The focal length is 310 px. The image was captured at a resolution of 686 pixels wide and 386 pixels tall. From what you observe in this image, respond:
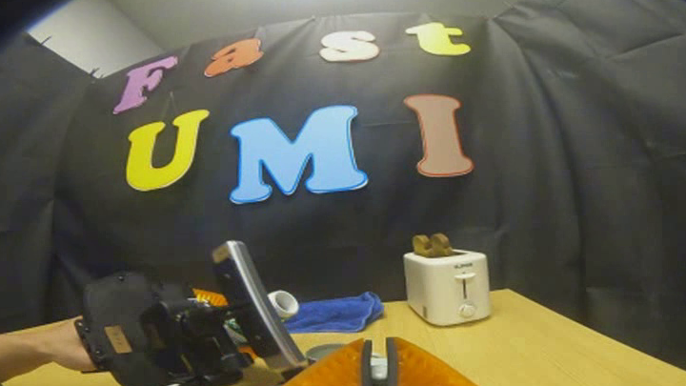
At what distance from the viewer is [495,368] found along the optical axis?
0.923 feet

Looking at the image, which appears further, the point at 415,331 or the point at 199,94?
the point at 199,94

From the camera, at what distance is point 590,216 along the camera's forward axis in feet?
1.64

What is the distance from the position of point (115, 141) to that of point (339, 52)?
35.08 inches

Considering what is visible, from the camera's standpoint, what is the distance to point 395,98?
0.81m

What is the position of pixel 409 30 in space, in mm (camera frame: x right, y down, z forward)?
(218, -661, 902)

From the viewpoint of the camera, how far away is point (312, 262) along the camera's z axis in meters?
0.74

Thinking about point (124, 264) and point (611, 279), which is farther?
point (124, 264)

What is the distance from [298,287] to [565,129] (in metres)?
0.84

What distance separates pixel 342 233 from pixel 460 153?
392 millimetres

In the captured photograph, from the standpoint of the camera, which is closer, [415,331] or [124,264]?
[415,331]

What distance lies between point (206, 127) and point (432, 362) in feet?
3.17

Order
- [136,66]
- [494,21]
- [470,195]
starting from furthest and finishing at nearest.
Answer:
[136,66] → [494,21] → [470,195]

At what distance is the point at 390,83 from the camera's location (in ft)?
2.73

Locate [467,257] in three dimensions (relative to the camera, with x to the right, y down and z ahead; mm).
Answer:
(217, 124, 480)

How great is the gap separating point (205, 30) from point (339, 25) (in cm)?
87.2

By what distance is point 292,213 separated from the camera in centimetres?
76.8

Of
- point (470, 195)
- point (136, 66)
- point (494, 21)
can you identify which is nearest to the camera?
point (470, 195)

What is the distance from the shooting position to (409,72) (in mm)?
838

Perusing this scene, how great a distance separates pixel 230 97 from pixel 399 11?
31.15 inches

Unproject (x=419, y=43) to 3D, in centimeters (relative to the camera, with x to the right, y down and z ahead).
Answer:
(24.4, -58.3, 87.6)

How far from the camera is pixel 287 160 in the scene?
0.80m

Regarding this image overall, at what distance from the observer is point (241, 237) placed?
77.4 cm
